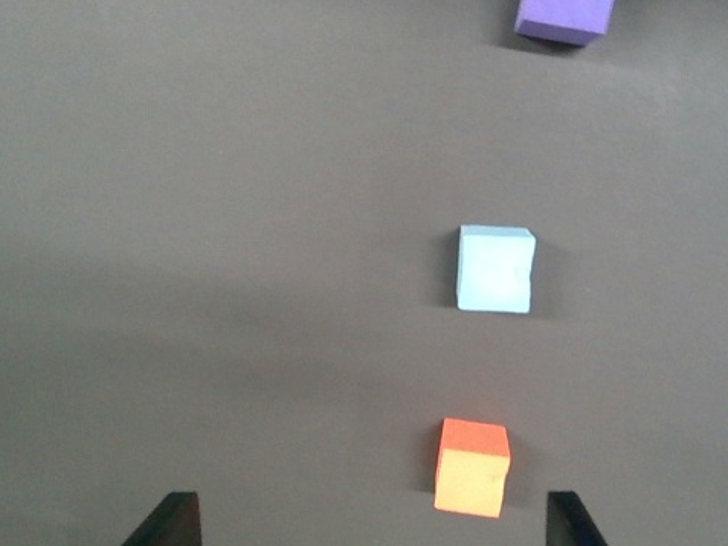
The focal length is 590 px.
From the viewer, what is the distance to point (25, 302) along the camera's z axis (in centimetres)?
60.8

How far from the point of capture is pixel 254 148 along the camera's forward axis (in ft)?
1.780

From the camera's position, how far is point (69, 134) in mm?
565

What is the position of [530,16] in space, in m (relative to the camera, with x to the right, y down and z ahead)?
(0.125, -0.192, 0.444)

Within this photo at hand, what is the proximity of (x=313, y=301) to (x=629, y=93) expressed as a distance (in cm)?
33.2

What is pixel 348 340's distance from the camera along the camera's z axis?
0.568m

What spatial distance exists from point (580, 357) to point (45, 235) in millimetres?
526

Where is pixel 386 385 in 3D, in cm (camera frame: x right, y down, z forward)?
(2.3, 11.0, 57.2)

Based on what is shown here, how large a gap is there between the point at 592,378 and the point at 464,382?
12.1cm

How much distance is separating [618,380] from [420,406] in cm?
19.1

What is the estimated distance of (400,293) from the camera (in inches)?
21.71

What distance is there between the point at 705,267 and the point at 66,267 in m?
0.601

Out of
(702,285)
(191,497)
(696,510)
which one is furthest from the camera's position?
(696,510)

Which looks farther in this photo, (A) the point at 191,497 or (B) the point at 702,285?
(B) the point at 702,285

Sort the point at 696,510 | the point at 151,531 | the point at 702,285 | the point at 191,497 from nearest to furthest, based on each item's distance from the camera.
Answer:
the point at 151,531 → the point at 191,497 → the point at 702,285 → the point at 696,510

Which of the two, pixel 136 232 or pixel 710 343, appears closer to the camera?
pixel 710 343

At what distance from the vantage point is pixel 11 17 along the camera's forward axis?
55.0cm

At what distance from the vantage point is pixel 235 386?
0.595 m

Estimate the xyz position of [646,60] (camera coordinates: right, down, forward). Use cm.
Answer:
(23.4, -17.6, 48.1)

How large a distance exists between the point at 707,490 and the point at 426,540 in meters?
0.286

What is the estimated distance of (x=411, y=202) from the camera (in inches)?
20.99

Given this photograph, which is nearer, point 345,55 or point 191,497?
point 191,497

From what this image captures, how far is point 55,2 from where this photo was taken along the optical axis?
541 mm
